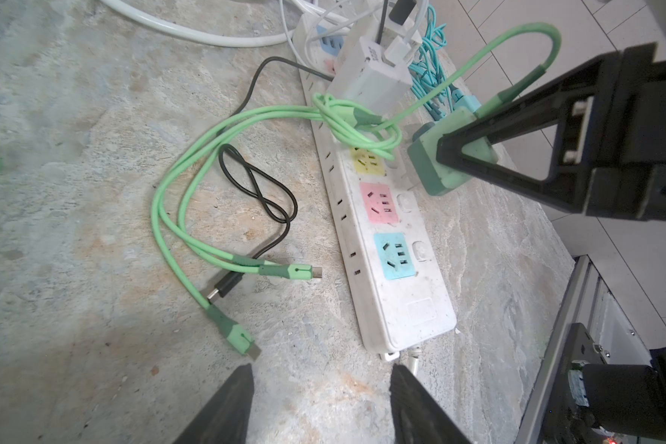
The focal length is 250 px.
In this wrist-cam shot, is the plug at (429, 169) right of the fingers?
Yep.
if the hand moves 8.1cm straight ahead, does it still fall short of the plug at (429, 169)
Yep.
The pink socket at (380, 202), left or right of the fingertips, and how much?
Right: 5.1cm.
up or down, gripper frame, gripper line to the plug at (429, 169), how far
Up: 4.4cm.
How far is the pink socket at (380, 202) beyond where the jaws currently end, along the gripper axis?
13.7cm.
up/down in my cam frame to face the pink socket at (380, 202)
Up.
